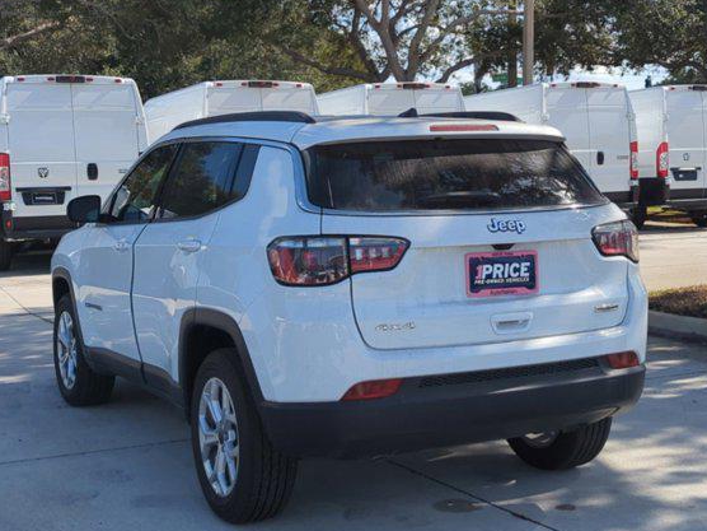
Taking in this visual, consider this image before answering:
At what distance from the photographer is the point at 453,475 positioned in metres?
5.19

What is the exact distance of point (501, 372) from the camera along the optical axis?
425 centimetres

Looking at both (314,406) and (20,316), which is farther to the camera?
(20,316)

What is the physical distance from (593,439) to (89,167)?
10.7 m

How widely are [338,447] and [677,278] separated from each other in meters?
8.67

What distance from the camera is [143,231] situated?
5518 millimetres

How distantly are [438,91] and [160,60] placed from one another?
11915 millimetres

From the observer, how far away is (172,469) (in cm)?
540

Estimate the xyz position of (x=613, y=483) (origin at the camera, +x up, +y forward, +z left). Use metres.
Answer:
(-1.07, 5.03, -1.28)

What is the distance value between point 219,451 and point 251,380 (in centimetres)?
59

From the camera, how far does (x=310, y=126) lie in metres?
4.44

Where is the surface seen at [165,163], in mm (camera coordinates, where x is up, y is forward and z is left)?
(561, 5684, 1035)

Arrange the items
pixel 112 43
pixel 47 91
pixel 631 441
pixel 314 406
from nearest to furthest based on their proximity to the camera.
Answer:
pixel 314 406
pixel 631 441
pixel 47 91
pixel 112 43

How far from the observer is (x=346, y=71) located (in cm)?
2654

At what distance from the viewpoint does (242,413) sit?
4349 mm

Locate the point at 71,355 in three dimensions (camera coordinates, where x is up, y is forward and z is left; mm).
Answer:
(-595, 6786, 1856)

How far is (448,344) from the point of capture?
4146mm

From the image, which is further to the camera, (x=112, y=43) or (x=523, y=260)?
(x=112, y=43)

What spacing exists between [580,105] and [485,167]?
1328 cm

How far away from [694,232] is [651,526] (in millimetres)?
14749

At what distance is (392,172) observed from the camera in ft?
14.2

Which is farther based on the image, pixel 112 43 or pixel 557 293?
pixel 112 43

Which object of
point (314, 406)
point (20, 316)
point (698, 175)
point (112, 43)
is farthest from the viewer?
point (112, 43)
